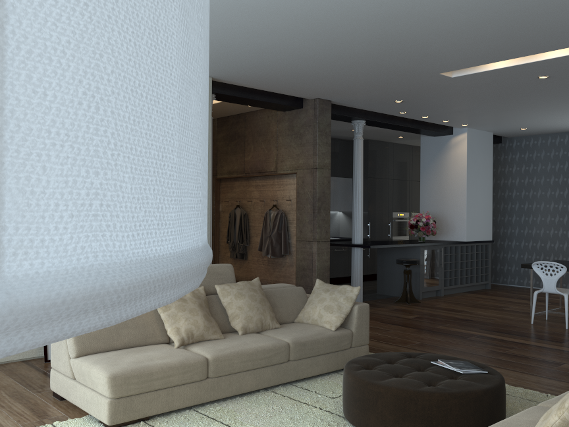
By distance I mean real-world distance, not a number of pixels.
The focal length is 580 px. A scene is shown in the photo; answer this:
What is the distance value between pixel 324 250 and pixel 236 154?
2.34m

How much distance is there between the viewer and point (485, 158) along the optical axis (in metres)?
11.1

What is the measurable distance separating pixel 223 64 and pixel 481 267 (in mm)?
7154

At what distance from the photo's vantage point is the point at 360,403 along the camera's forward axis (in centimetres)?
370

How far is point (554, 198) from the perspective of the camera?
11.3 m

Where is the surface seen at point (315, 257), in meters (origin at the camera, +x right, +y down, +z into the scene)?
(0.42, 0.61, 8.06)

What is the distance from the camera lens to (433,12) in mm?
4658

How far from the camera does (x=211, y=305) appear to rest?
16.1 ft

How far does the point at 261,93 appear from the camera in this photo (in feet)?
25.4

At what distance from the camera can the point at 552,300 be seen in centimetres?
996

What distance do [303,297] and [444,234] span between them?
6.08 meters

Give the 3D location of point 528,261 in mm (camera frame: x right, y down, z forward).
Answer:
(4809, 942, 11686)

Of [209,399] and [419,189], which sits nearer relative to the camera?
[209,399]

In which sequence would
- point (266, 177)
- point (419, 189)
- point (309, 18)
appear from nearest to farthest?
point (309, 18)
point (266, 177)
point (419, 189)

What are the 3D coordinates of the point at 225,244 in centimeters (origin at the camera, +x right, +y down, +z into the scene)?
(-99, 52, 974)

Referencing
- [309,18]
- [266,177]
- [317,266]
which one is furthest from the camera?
[266,177]

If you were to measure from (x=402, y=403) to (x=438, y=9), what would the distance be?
9.73 ft

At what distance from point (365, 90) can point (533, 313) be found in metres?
3.63

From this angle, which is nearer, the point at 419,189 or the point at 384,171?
the point at 384,171

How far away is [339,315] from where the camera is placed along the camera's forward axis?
5176 millimetres

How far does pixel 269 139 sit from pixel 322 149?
1.04 metres

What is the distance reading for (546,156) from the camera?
11449mm

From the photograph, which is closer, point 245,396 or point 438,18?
point 245,396
